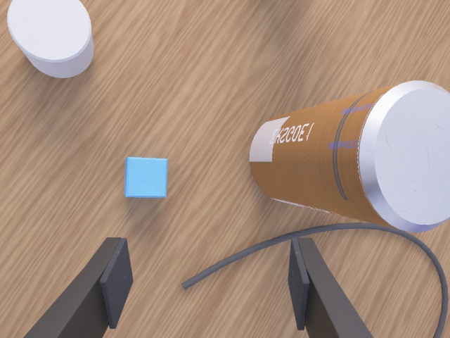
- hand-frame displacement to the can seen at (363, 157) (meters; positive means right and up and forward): +0.062, +0.040, +0.016
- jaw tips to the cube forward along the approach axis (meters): 0.069
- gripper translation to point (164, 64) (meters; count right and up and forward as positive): -0.037, +0.061, +0.124
